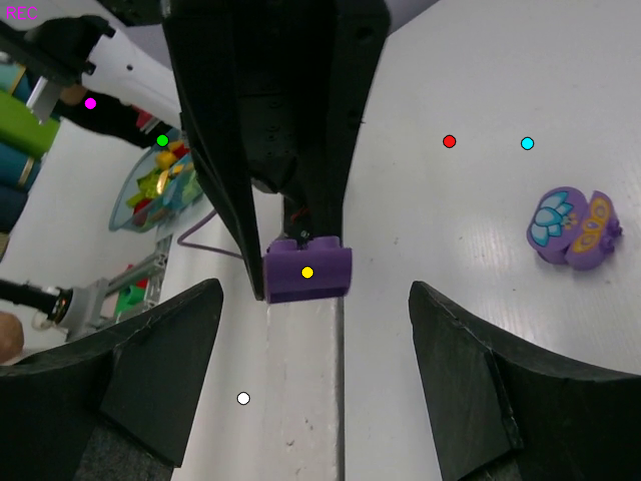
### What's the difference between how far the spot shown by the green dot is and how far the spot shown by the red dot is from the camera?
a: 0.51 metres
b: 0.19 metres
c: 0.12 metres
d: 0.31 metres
a

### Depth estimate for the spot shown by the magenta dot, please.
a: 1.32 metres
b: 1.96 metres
a

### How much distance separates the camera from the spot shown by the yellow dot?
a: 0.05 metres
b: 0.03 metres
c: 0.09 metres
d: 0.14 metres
d

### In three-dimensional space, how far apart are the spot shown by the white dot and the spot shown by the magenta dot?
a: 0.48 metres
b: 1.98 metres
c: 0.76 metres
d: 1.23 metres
d

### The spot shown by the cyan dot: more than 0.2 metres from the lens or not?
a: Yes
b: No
a

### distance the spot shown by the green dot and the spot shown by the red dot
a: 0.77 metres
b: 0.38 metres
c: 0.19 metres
a

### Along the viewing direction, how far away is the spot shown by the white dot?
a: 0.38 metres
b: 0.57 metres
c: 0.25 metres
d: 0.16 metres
b

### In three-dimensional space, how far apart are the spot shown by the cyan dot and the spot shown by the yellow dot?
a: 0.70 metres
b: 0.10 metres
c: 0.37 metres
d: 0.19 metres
c

